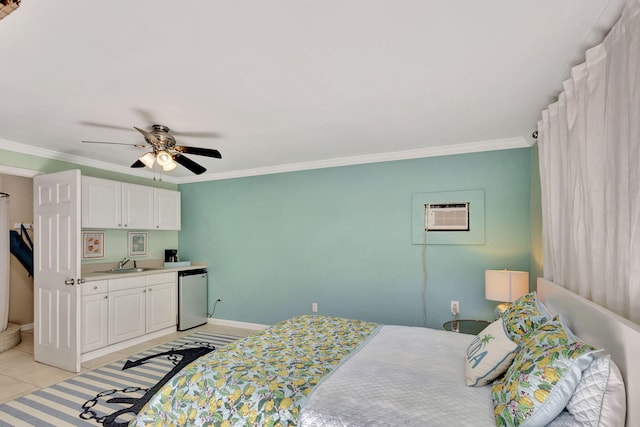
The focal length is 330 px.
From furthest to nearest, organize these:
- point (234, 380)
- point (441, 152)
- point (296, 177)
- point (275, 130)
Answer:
point (296, 177), point (441, 152), point (275, 130), point (234, 380)

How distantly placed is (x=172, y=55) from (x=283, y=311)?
3.64 m

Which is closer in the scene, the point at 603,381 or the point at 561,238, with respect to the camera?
the point at 603,381

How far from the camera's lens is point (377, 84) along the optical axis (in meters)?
2.23

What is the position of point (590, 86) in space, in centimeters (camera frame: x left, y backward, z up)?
(-146, -178, 69)

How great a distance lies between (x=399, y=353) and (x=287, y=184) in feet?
10.1

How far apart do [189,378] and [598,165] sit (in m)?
2.43

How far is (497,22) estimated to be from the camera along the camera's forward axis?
158 centimetres

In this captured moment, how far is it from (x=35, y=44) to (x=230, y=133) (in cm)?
165

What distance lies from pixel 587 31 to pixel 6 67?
3215 millimetres

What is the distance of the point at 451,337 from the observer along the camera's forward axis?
2.49 metres

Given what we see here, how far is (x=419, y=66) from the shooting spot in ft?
6.54

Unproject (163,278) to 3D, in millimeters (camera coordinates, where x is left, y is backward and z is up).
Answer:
(2222, -4680, -923)

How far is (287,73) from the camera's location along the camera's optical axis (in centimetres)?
206

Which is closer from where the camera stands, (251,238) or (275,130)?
(275,130)

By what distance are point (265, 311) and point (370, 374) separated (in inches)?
127

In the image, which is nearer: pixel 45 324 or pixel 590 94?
pixel 590 94

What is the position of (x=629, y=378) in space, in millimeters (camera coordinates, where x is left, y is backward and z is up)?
(-1082, -1152, -577)

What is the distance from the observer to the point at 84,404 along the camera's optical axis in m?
2.70

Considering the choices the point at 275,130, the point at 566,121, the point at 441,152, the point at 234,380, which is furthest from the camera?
the point at 441,152

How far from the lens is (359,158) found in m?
4.21

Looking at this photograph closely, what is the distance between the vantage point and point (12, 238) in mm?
4836

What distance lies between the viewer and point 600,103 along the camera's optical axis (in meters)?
1.66
